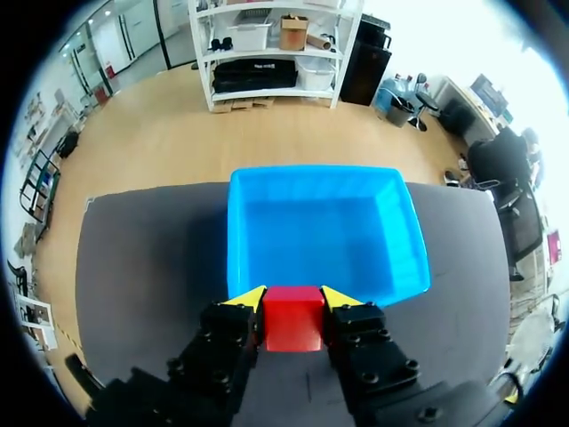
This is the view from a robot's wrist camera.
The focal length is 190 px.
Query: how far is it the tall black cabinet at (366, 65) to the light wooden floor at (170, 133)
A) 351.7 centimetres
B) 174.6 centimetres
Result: B)
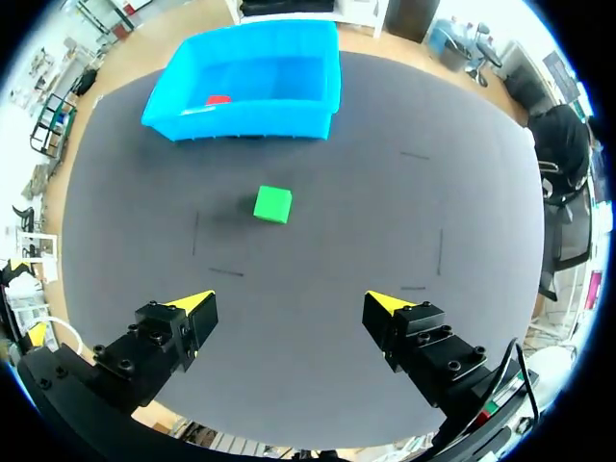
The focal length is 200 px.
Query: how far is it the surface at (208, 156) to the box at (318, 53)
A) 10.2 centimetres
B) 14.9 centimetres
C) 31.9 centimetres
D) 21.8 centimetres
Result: D)
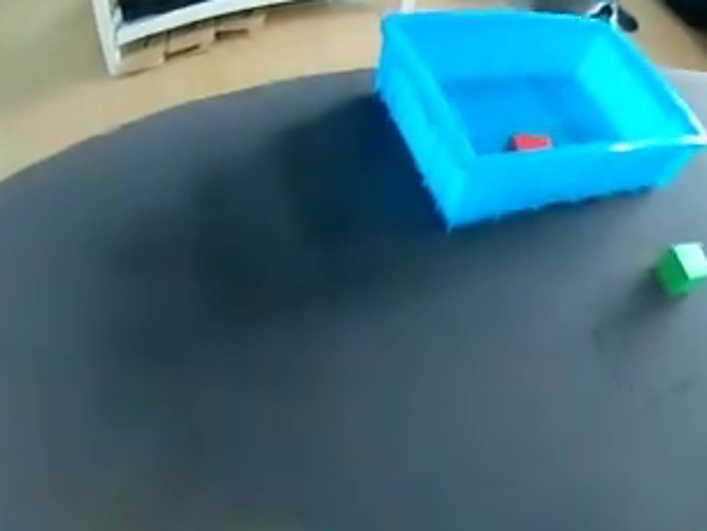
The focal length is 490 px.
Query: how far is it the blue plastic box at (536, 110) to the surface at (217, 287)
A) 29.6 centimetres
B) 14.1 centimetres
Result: A)
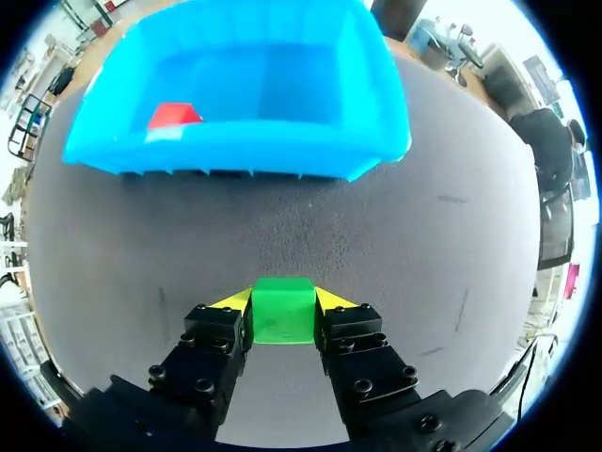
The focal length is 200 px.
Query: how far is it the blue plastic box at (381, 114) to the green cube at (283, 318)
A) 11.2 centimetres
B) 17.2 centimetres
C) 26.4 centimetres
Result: A)
